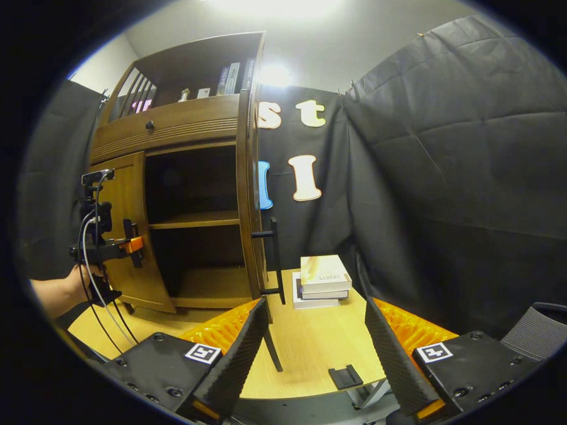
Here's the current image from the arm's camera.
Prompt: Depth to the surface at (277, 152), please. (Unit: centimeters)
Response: 115.0 centimeters

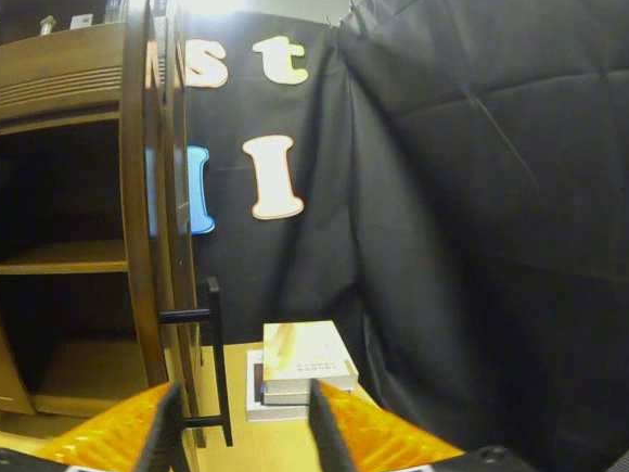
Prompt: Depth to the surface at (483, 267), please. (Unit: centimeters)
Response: 73.7 centimeters

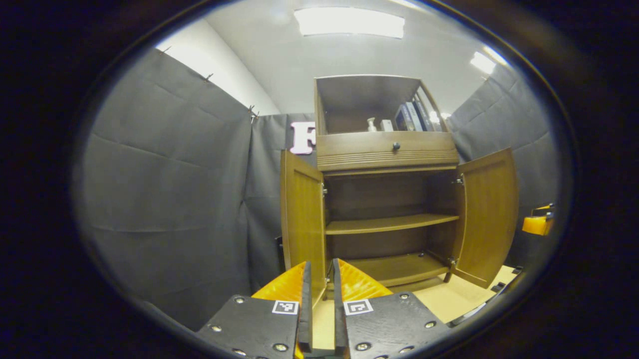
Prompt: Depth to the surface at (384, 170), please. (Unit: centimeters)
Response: 58.2 centimeters

